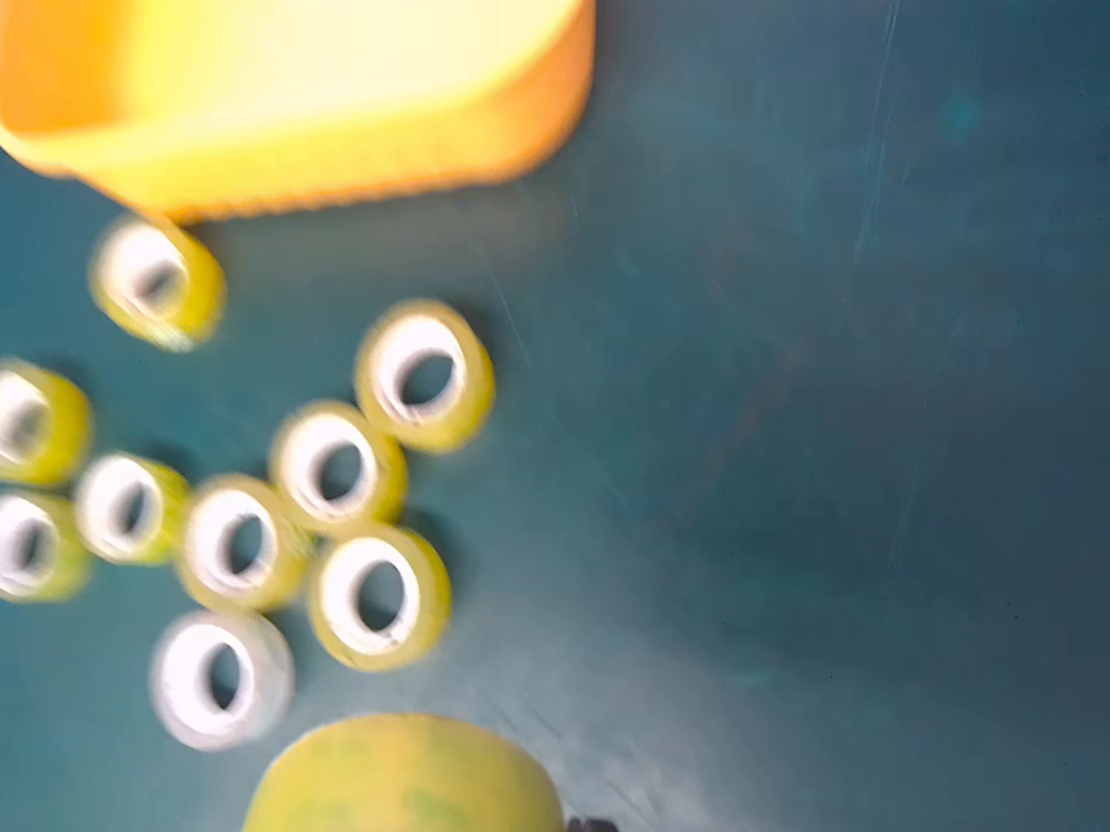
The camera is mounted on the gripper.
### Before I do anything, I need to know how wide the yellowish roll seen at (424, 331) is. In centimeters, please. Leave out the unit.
6

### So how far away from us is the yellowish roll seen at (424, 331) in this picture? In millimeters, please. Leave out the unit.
258

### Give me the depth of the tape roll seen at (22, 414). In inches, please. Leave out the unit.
12

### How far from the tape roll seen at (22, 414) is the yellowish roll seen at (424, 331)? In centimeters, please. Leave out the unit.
20

